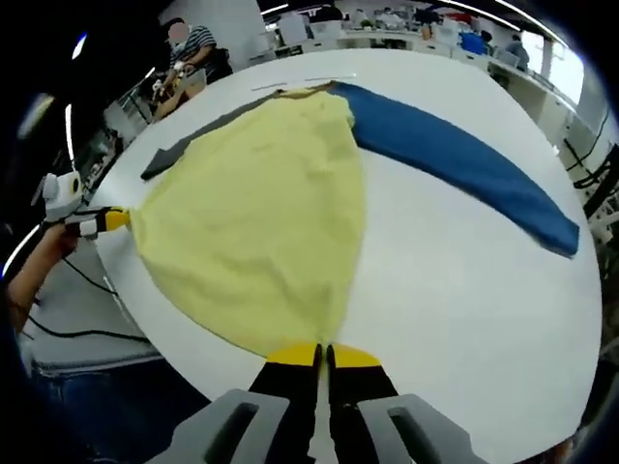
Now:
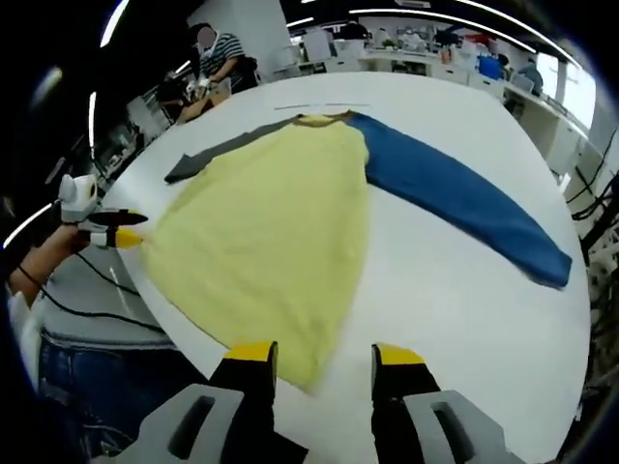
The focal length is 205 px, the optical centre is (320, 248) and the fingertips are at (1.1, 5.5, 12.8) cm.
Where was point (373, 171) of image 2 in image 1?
[362, 135]
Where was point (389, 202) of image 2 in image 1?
[383, 164]
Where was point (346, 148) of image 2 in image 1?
[331, 115]
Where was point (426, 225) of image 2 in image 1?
[425, 186]
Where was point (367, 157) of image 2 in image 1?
[353, 122]
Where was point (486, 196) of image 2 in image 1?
[484, 158]
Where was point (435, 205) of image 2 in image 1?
[432, 166]
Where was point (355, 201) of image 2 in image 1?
[346, 165]
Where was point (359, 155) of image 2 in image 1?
[345, 121]
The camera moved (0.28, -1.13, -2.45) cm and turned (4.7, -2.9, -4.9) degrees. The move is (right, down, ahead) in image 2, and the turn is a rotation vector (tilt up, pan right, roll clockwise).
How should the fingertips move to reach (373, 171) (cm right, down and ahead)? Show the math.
In image 1: (362, 135)
Lens distortion: too large to triangulate
Depth ≈ 23.8 cm
Right of the camera ≈ 6.7 cm
Down from the camera ≈ -9.6 cm
From the fingertips = (right, down, depth) - fingertips = (6.7, -9.6, 23.8) - (1.1, 5.5, 12.8) = (5.6, -15.1, 11.0) cm
If I closed now, would that point be between the fingertips? no
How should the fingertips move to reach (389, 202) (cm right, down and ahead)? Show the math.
In image 1: (383, 164)
Lens distortion: too large to triangulate
Depth ≈ 21.1 cm
Right of the camera ≈ 7.5 cm
Down from the camera ≈ -5.0 cm
From the fingertips = (right, down, depth) - fingertips = (7.5, -5.0, 21.1) - (1.1, 5.5, 12.8) = (6.4, -10.5, 8.3) cm
If I closed now, would that point be between the fingertips? no
